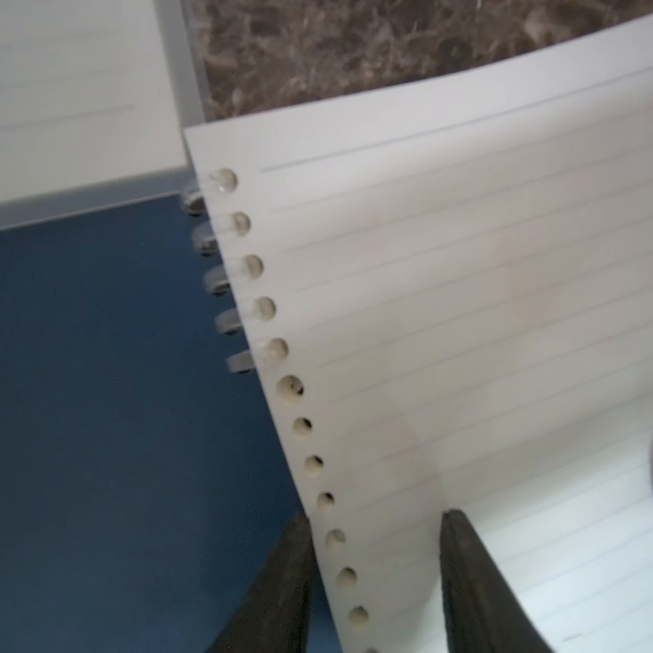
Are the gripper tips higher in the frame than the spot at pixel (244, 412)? No
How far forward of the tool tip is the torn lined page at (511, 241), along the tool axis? 37 mm
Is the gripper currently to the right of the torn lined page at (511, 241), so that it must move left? No
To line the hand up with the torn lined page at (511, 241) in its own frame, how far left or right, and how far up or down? 37 mm to the right, 62 mm up
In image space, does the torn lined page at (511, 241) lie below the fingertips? No
